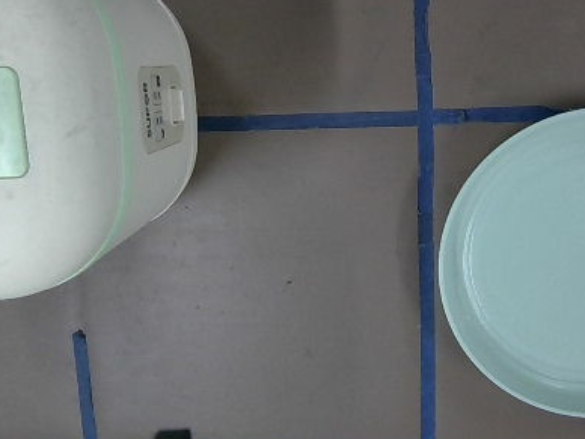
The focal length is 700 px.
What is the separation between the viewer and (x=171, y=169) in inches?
15.26

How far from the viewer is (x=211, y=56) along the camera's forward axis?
45.7cm

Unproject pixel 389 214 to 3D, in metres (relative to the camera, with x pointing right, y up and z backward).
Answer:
(0.065, 0.003, -0.462)

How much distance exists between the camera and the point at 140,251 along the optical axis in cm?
49.6

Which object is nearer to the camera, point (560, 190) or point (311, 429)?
point (560, 190)

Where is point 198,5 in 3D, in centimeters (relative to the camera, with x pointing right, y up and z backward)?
(-6.1, 13.8, -45.0)

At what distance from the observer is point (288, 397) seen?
1.652 ft

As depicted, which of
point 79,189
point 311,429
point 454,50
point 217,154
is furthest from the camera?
point 311,429

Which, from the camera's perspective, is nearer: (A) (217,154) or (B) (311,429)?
(A) (217,154)

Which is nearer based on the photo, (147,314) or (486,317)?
(486,317)

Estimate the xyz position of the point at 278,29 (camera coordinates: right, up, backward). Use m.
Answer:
(-0.009, 0.122, -0.446)

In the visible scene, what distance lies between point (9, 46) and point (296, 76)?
8.03 inches

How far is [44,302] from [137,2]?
9.68 inches

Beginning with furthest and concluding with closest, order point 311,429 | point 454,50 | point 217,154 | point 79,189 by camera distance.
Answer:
point 311,429, point 217,154, point 454,50, point 79,189

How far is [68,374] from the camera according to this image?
52.7cm

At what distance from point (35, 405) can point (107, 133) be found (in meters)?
0.31

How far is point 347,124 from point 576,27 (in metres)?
0.16

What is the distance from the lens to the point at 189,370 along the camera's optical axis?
0.51m

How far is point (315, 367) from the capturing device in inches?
19.50

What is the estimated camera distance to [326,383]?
49.7 centimetres

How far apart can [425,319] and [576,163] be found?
0.472ft

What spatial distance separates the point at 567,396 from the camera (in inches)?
17.85

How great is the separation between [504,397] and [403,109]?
0.692 feet
